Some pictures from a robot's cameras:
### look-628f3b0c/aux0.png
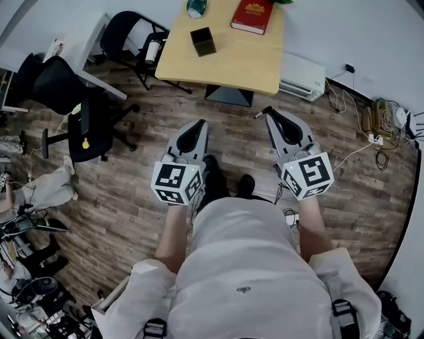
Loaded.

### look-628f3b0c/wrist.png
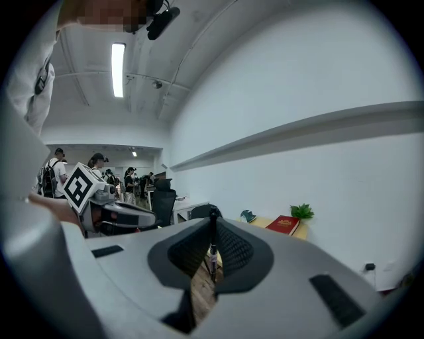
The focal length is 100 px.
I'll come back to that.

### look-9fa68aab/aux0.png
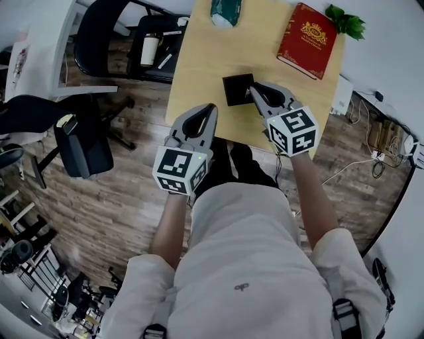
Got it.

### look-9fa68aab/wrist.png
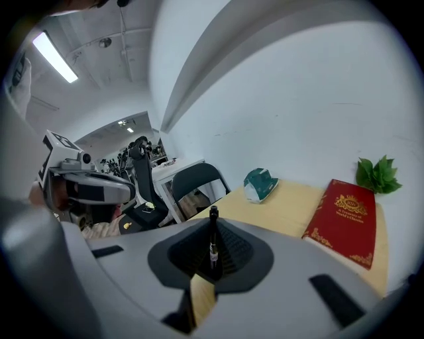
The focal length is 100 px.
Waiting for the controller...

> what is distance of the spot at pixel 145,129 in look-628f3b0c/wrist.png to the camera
261.9 cm.
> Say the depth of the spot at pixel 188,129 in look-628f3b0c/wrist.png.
182.0 cm.
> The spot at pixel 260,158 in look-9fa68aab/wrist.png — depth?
50.7 cm.
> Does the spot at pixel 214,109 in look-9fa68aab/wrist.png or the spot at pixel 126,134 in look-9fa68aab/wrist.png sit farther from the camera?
The spot at pixel 126,134 in look-9fa68aab/wrist.png.
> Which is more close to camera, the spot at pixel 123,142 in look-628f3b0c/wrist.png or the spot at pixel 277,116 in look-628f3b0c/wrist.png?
The spot at pixel 277,116 in look-628f3b0c/wrist.png.
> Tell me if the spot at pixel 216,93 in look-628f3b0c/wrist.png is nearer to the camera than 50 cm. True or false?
False.
